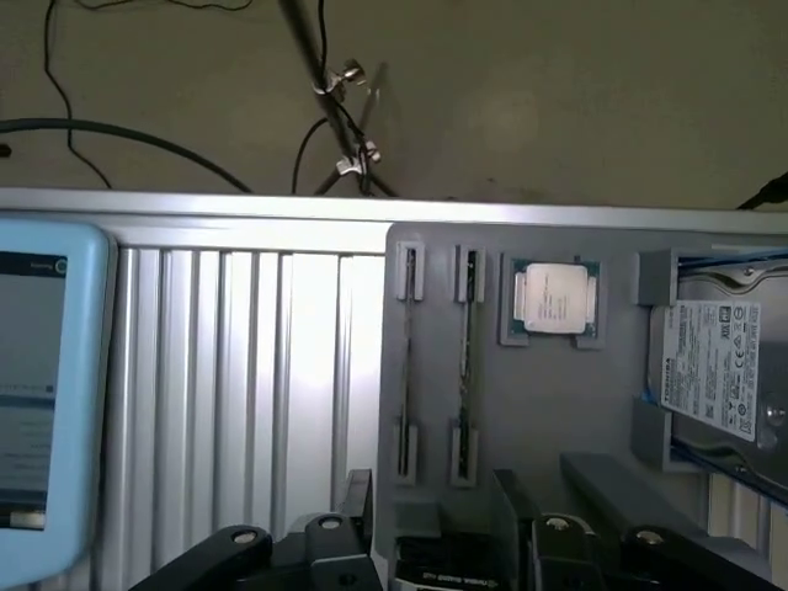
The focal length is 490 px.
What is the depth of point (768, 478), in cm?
20.1
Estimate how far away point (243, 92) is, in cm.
118.9
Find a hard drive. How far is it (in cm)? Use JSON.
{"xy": [745, 446], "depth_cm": 21.4}
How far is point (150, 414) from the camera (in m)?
0.322
